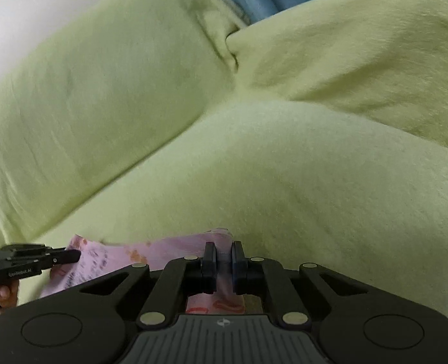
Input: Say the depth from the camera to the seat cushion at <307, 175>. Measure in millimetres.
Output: roughly 229 mm
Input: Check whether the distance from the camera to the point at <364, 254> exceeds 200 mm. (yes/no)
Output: no
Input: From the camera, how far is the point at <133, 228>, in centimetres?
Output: roughly 30.1 cm
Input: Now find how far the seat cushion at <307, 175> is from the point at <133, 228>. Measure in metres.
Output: roughly 0.224 m
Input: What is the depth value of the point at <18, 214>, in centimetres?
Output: roughly 46.3 cm
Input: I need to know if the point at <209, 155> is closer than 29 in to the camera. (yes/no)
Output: yes
